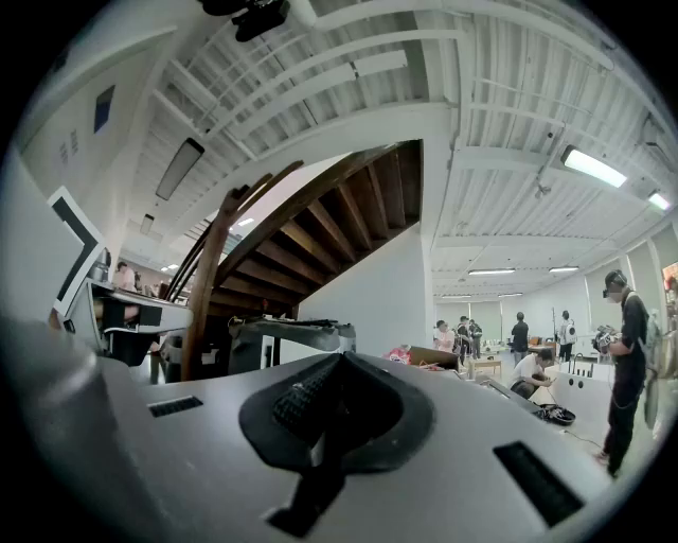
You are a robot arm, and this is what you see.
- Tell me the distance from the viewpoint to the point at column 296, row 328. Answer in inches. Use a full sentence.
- The camera sees the point at column 296, row 328 at a depth of 37.3 inches.
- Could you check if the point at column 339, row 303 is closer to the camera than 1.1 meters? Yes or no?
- no
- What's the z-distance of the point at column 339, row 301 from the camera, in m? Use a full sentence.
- The camera is separated from the point at column 339, row 301 by 2.320 meters.
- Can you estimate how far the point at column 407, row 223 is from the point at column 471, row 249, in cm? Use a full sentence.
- The estimated distance from the point at column 407, row 223 to the point at column 471, row 249 is 183.3 centimeters.
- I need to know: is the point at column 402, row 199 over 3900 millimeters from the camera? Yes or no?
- no
